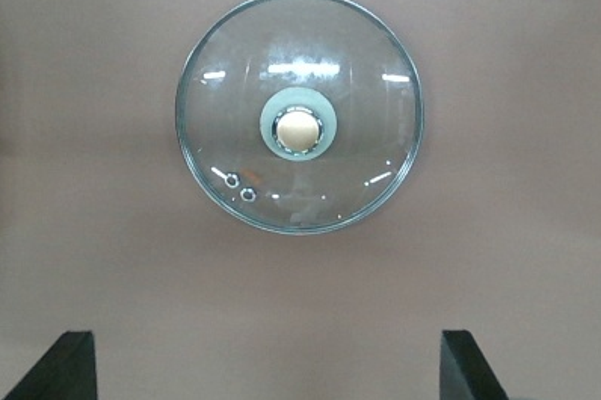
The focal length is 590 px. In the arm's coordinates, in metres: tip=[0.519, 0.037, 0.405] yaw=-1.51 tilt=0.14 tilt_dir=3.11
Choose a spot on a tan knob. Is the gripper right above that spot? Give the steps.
Tan knob: at (296, 127)
Going straight down, the gripper lands at: (300, 98)
Error right in the picture: about -0.003 m
Error up in the picture: about -0.022 m
Picture right, in the arm's axes = (cos(yaw), sin(yaw)) = (cos(-1.51), sin(-1.51)) = (0.061, -0.998)
Picture up, in the arm's axes = (-sin(yaw), cos(yaw)) = (0.998, 0.061)
Move = error right * picture right + error up * picture up = -0.003 * (0.061, -0.998) + (-0.022) * (0.998, 0.061) = (-0.022, 0.002) m
Target = tip + move = (0.519, 0.037) + (-0.022, 0.002) = (0.497, 0.039) m
Length of the move = sqrt((-0.022)^2 + 0.002^2) = 0.022 m
Lined up (within 0.02 m)? 0.022 >= 0.02, so no
